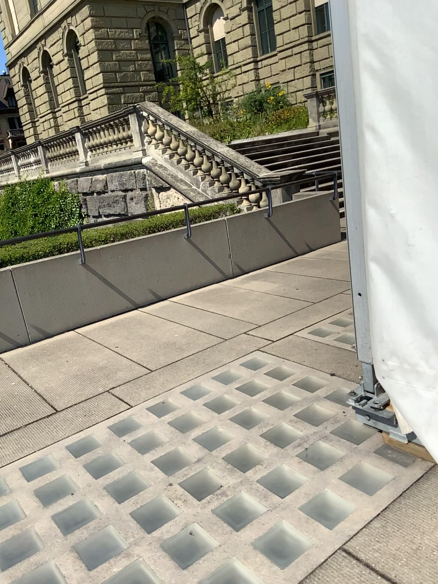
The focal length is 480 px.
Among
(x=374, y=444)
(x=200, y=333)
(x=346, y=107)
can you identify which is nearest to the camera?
(x=346, y=107)

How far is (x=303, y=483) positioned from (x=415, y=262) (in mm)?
1114

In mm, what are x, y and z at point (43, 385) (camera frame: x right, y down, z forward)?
(-1333, 763, 3697)

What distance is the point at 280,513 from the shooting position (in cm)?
206

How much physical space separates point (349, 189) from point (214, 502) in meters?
1.54

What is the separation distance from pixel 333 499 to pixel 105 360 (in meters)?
2.44

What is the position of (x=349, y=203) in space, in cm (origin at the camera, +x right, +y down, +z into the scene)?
(61, -38, 226)

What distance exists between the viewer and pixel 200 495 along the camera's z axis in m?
2.25

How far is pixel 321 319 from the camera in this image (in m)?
4.20

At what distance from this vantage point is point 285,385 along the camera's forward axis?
10.3 feet

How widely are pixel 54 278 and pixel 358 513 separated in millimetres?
3812

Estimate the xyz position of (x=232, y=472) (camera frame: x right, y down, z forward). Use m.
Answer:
(0.07, 0.92, 2.38)

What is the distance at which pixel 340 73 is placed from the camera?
2064 mm

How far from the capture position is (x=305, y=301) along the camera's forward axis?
15.7 feet

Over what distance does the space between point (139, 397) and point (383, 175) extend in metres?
2.13

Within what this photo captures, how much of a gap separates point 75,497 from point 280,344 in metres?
1.98

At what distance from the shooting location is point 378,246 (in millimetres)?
2170

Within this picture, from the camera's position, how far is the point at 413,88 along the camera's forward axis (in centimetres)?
185

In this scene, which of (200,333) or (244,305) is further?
(244,305)

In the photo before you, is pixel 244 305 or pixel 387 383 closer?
pixel 387 383

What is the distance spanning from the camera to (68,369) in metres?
3.94

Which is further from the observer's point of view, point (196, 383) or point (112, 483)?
point (196, 383)

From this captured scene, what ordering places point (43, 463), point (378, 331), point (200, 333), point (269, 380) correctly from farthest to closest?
point (200, 333) → point (269, 380) → point (43, 463) → point (378, 331)
